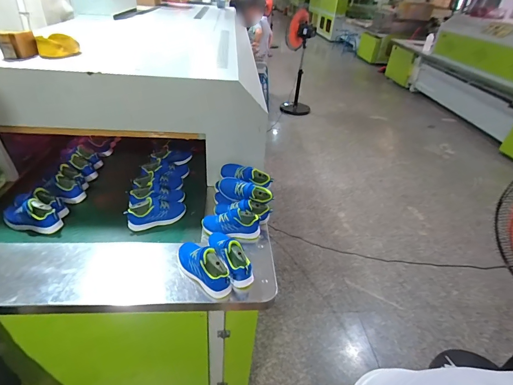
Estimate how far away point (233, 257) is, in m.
0.966
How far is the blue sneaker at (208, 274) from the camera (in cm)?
94.9
